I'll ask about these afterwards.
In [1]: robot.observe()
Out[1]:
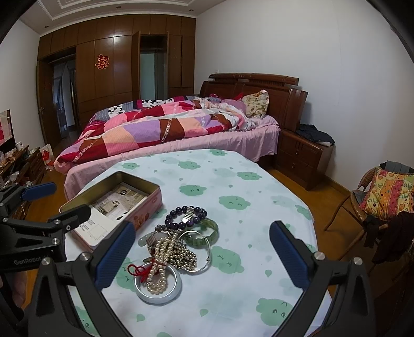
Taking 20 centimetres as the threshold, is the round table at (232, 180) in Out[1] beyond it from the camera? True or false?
True

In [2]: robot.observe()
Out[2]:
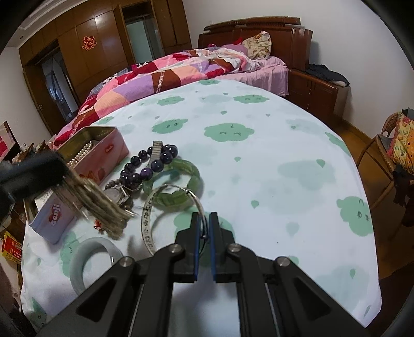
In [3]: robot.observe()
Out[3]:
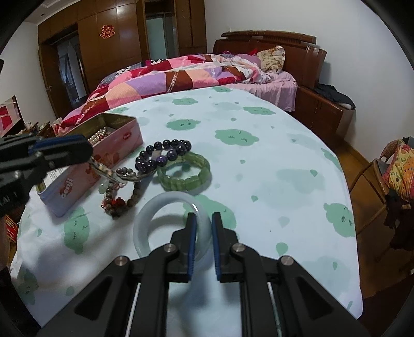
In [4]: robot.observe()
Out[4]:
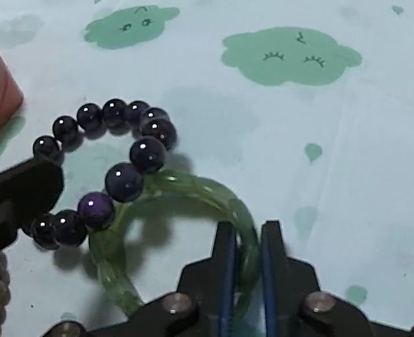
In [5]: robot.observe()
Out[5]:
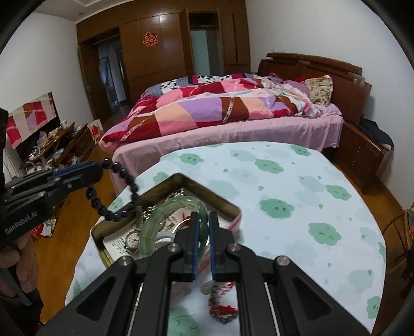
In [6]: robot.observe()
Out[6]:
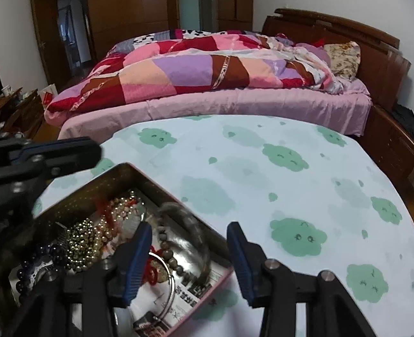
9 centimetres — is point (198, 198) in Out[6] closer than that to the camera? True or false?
False

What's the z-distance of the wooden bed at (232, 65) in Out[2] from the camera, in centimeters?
The distance between the camera and the wooden bed at (232, 65) in Out[2] comes out to 98.7 centimetres.

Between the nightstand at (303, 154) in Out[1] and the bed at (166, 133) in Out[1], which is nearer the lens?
Between the bed at (166, 133) in Out[1] and the nightstand at (303, 154) in Out[1], the one closer to the camera is the bed.

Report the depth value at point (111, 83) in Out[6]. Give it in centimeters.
Point (111, 83) in Out[6] sits 68.7 centimetres from the camera.

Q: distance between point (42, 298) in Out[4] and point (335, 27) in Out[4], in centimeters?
The distance of point (42, 298) in Out[4] from point (335, 27) in Out[4] is about 19.4 centimetres.

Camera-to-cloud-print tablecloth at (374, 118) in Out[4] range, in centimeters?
The z-distance from the camera to the cloud-print tablecloth at (374, 118) in Out[4] is 14.1 centimetres.

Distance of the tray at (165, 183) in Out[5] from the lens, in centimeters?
Seen from the camera, the tray at (165, 183) in Out[5] lies at a depth of 28.6 centimetres.

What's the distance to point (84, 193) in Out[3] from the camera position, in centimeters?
The estimated depth of point (84, 193) in Out[3] from the camera is 17.9 centimetres.

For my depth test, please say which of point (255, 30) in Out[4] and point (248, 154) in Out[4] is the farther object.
Of point (255, 30) in Out[4] and point (248, 154) in Out[4], the more remote from the camera is point (255, 30) in Out[4].

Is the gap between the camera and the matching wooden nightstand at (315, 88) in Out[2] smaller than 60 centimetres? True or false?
False

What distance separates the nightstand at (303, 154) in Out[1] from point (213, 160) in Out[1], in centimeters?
Point (213, 160) in Out[1] lies at a distance from the nightstand at (303, 154) in Out[1] of about 122.5 centimetres.

